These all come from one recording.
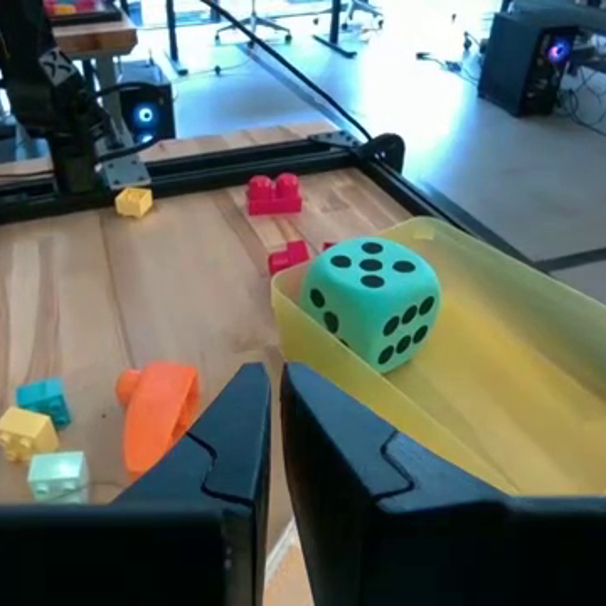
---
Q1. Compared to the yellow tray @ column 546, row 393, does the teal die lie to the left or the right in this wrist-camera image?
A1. left

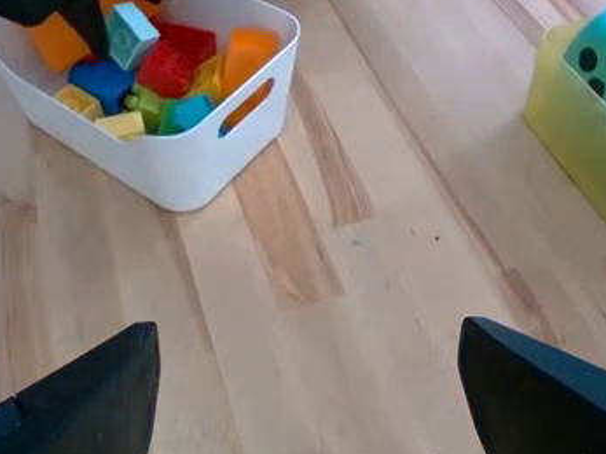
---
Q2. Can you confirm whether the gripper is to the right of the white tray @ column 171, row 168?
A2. yep

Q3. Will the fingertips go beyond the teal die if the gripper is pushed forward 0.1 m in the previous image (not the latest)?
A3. nope

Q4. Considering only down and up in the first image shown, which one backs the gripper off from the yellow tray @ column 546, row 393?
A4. up

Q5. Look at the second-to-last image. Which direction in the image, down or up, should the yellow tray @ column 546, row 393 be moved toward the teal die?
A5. up

